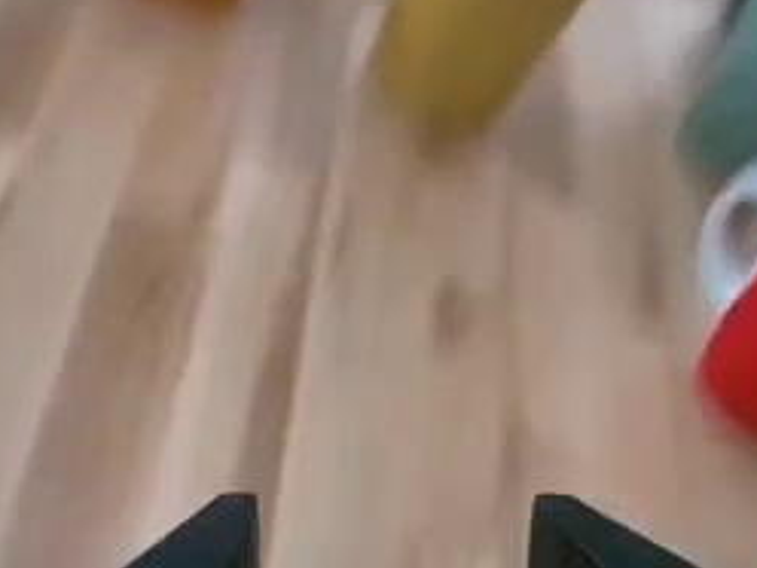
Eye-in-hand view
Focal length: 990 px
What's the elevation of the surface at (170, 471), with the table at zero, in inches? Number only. 0.0
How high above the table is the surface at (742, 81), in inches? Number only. 2.3
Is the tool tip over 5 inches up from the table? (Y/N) Y.
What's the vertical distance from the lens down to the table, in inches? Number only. 12.2
